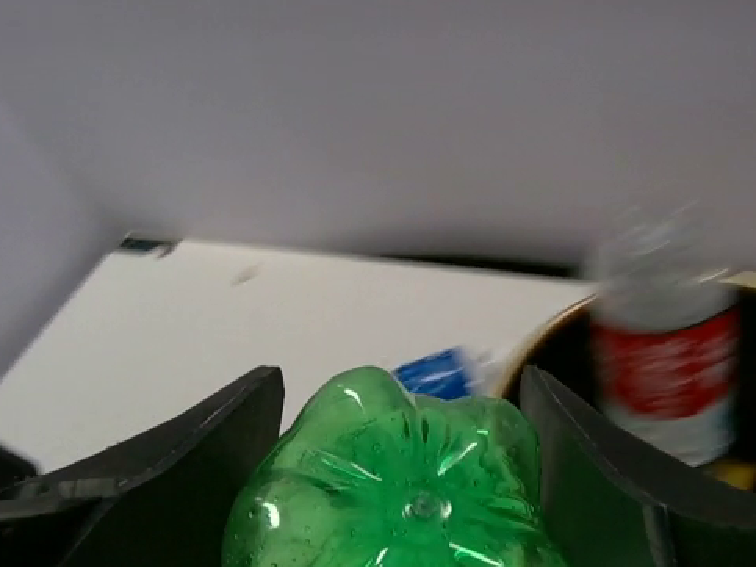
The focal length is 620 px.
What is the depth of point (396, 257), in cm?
79.6
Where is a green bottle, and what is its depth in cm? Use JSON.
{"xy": [390, 555], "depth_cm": 9.6}
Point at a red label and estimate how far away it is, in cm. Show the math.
Position in the image: (662, 375)
Opposite edges: (603, 376), (732, 360)
Size in the image = sqrt((732 - 603)^2 + (376 - 360)^2) = 130 px
Real size ≈ 6.1 cm
Distance = focal length * real size / size in the image = 620 * 6.1 / 130 = 29.1 cm
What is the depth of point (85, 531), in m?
0.066
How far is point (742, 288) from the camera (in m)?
0.326
